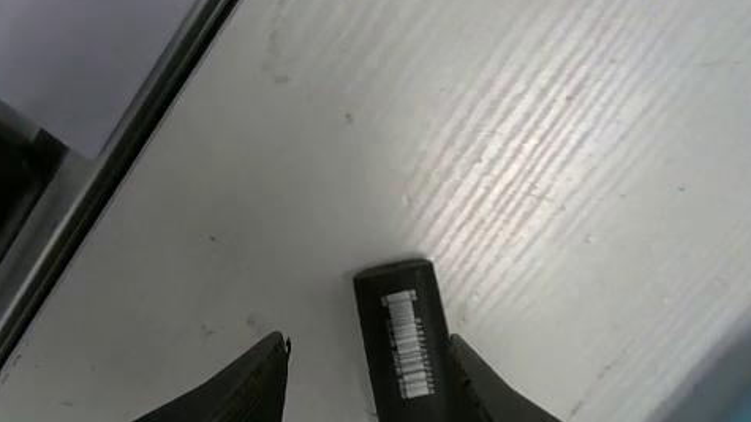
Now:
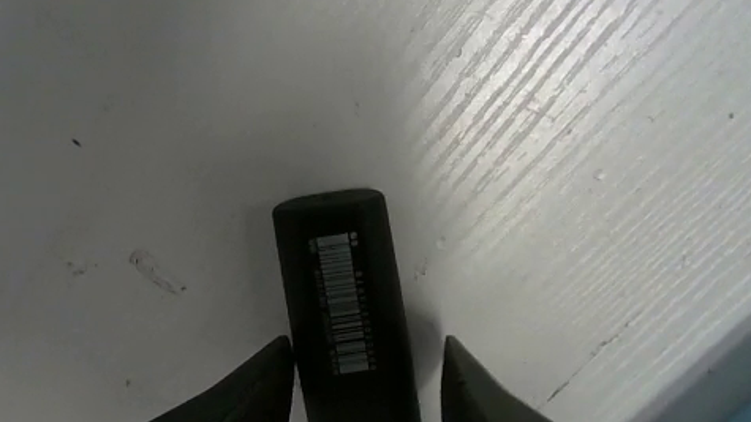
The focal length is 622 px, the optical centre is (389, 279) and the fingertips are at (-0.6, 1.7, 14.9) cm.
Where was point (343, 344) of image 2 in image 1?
[408, 374]
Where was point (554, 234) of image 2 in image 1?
[559, 285]
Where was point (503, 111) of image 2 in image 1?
[514, 197]
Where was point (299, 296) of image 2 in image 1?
[374, 340]
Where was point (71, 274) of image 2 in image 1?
[205, 334]
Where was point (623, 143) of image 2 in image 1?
[604, 214]
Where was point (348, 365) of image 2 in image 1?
[413, 391]
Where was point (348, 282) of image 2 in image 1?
[411, 326]
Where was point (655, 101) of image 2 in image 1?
[624, 183]
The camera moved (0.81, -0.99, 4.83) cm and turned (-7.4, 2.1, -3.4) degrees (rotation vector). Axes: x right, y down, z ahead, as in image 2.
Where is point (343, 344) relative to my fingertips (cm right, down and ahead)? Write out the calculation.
Same point in image 1: (408, 374)
Lens distortion: small
With the camera's turn undone = (408, 374) rotated by (7.4, -2.1, 3.4) degrees = (382, 293)
Shift in y = 293 - 344 = -51 px
Pixels from centre = 293 - 279 = 14 px
Depth = (focal length × move down - pixels from centre × move ahead) / shift = (622 × (-0.99) - 14 × 4.83) / (-51) = (-615.78 - 67.62) / (-51) = -683.4 / (-51) = 13.4 cm
Right of the camera = (x - centre x) × depth / focal length = (343 - 389) × 13.4 / 622 = -1.0 cm
Down from the camera = (y - centre y) × depth / focal length = (344 - 279) × 13.4 / 622 = 1.4 cm
Offset = (right, down, depth) - fingertips = (-1.0, 1.4, 13.4) - (-0.6, 1.7, 14.9) = (-0.4, -0.3, -1.5) cm
Between the fingers? maybe
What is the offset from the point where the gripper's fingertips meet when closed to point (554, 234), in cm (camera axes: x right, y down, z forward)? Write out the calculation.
Same point in image 1: (559, 285)
Lens distortion: small
With the camera's turn undone = (559, 285) rotated by (7.4, -2.1, 3.4) degrees = (537, 214)
Shift in y = 214 - 234 = -20 px
Pixels from centre = 214 - 279 = -65 px
Depth = (focal length × move down - pixels from centre × move ahead) / shift = (622 × (-0.99) - (-65) × 4.83) / (-20) = (-615.78 - (-313.95)) / (-20) = -301.83 / (-20) = 15.1 cm
Right of the camera = (x - centre x) × depth / focal length = (554 - 389) × 15.1 / 622 = 4.0 cm
Down from the camera = (y - centre y) × depth / focal length = (234 - 279) × 15.1 / 622 = -1.1 cm
Offset = (right, down, depth) - fingertips = (4.0, -1.1, 15.1) - (-0.6, 1.7, 14.9) = (4.6, -2.8, 0.2) cm
Between the fingers? no
